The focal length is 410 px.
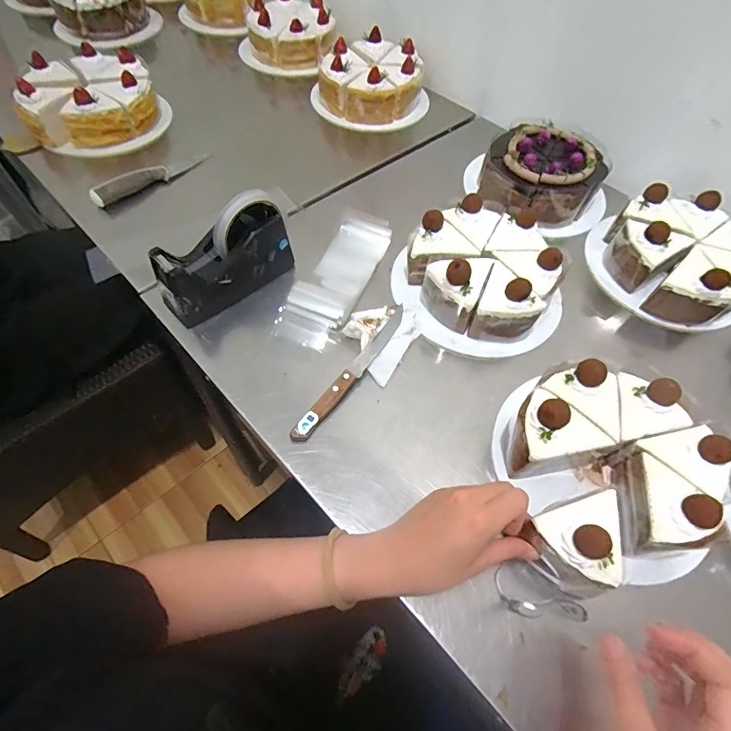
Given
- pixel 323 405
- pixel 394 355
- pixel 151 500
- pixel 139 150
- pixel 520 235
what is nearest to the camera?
pixel 323 405

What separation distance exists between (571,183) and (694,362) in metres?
0.283

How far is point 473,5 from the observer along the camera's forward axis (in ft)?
2.311

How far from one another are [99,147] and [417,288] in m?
0.533

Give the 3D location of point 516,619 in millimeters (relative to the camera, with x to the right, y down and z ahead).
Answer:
(127, 215, 344)

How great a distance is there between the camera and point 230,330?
516 millimetres

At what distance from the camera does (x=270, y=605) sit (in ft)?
1.058

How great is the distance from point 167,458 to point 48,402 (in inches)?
15.96

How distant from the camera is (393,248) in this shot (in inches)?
21.83

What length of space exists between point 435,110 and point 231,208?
507mm

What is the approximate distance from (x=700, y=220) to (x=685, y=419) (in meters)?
0.302

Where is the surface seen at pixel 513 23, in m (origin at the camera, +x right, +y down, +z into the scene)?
(0.236, -0.545, 0.687)

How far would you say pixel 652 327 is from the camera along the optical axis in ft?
1.861

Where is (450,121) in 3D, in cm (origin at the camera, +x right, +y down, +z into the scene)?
(14.6, -42.1, 73.5)

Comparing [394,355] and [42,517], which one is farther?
[42,517]

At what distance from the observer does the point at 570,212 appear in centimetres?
59.1

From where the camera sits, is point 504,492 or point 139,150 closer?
point 504,492

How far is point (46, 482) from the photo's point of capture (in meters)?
0.792

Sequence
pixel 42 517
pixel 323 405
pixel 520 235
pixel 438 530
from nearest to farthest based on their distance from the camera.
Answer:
pixel 438 530
pixel 323 405
pixel 520 235
pixel 42 517

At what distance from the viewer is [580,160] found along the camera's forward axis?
1.909ft

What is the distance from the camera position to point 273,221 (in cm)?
47.0

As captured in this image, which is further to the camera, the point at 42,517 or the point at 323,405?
the point at 42,517

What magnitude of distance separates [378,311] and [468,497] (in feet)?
0.781
